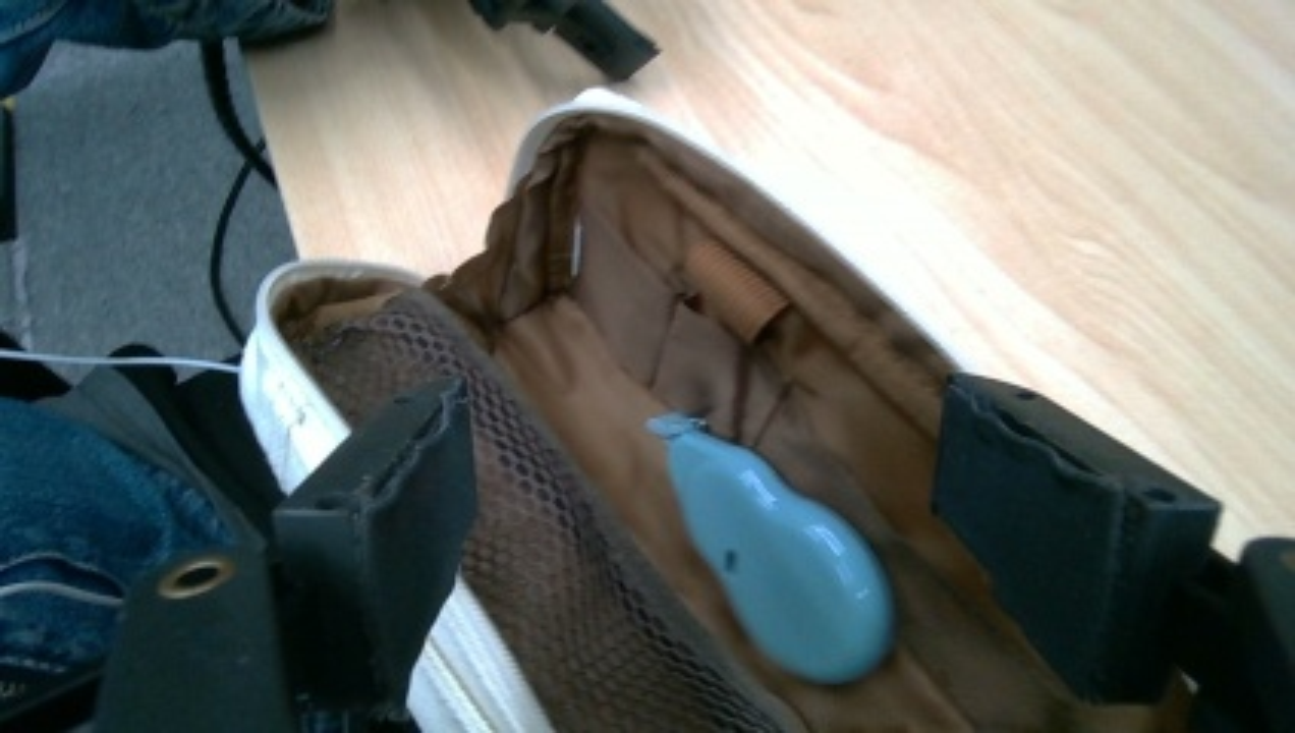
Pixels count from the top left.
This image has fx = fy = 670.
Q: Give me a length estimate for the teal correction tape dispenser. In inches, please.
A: 2.8 inches
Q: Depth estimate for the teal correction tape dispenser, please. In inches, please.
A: 6.9 inches
